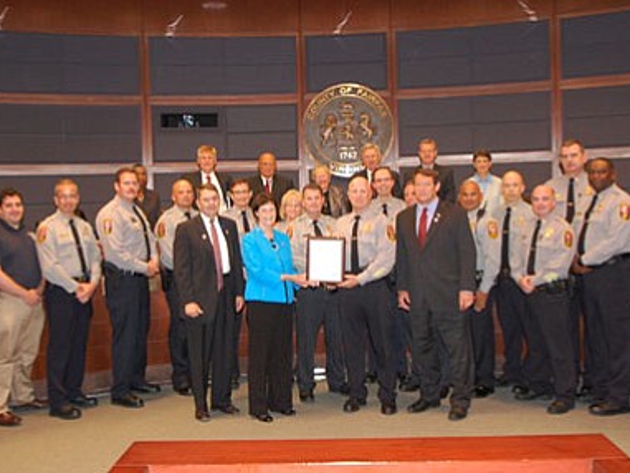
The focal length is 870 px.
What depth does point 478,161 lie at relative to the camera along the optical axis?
757 centimetres

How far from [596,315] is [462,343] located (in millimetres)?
1032

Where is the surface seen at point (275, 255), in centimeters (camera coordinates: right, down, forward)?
(-27, 13, 597)

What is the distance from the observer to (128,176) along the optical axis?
22.1 feet

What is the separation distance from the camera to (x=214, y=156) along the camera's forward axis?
7778 millimetres

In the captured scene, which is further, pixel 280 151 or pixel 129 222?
pixel 280 151

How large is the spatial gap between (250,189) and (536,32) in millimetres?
3890

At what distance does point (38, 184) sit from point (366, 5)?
13.1ft

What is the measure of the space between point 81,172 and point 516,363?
4964mm

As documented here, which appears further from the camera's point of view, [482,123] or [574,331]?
[482,123]

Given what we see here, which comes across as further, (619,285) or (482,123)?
(482,123)

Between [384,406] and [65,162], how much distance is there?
15.7 feet

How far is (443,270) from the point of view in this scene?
5.91 meters

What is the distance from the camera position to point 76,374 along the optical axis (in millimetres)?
6432

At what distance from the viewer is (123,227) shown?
6.65 metres

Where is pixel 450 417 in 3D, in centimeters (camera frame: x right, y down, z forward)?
(92, 123, 588)

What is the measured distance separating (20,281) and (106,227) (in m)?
0.80

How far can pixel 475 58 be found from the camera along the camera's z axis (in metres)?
9.33

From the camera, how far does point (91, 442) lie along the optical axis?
17.7ft

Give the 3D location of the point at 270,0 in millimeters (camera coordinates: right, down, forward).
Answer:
(-487, -2568, 9432)

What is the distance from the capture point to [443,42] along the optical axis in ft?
30.8
